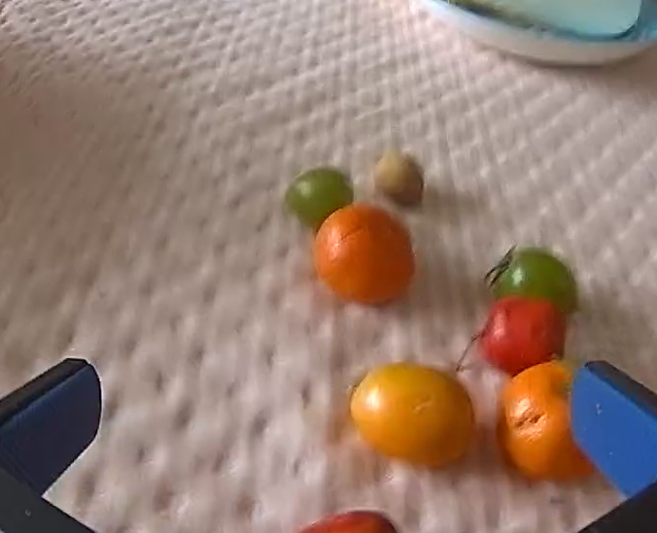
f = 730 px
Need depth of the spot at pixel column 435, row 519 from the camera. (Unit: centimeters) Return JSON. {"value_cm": 21.1}
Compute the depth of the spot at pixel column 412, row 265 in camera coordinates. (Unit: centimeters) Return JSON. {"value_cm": 27.8}
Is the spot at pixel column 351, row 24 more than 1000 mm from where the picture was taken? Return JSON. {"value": false}
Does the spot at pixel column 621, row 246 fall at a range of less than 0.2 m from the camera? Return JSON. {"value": false}
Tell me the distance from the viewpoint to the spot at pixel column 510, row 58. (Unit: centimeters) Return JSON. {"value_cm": 46.5}
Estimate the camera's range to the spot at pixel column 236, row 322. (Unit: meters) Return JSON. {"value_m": 0.268}
